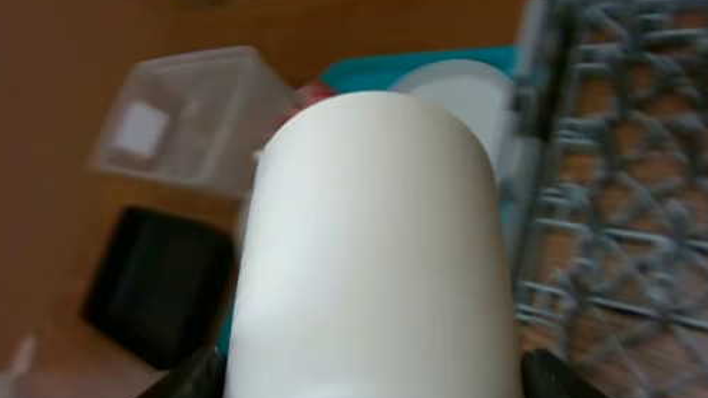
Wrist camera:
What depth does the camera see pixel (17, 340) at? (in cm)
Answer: Pixel (17, 340) sits about 86.9 cm away.
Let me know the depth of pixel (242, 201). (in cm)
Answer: 63.7 cm, roughly.
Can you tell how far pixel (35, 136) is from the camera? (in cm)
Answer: Maybe 84.0 cm.
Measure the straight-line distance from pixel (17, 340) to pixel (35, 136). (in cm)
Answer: roughly 37.6 cm
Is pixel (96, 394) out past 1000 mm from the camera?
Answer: No.
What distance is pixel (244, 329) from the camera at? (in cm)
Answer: Roughly 8.6 cm from the viewpoint.
